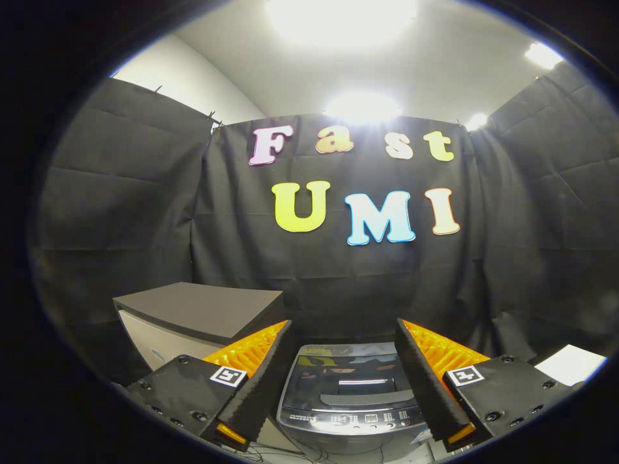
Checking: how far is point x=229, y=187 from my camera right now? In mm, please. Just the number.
1167

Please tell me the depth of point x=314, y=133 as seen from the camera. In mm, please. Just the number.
1223

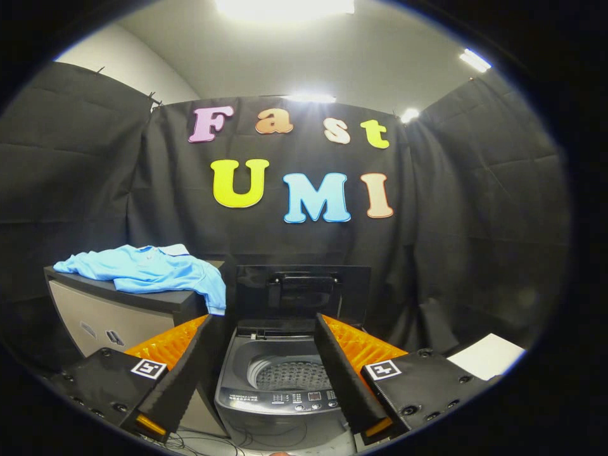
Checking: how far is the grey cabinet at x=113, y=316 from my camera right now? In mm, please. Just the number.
221

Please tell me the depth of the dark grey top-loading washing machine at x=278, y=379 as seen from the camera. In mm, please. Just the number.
380

